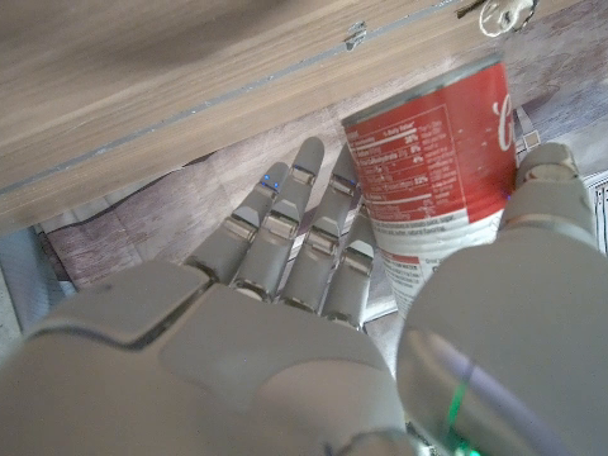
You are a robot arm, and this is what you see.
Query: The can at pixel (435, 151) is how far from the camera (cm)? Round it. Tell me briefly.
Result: The can at pixel (435, 151) has a depth from the camera of 9 centimetres.
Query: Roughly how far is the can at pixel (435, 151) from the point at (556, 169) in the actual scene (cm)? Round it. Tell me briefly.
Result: The 3D distance between the can at pixel (435, 151) and the point at (556, 169) comes to 4 centimetres.
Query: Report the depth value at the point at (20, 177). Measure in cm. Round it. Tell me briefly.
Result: Relative to the camera, the point at (20, 177) sits at a depth of 27 centimetres.
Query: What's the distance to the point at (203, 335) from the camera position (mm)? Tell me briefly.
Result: Relative to the camera, the point at (203, 335) sits at a depth of 62 millimetres.
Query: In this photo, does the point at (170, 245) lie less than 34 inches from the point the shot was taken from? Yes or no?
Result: yes
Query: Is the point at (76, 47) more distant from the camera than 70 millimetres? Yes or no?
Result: yes
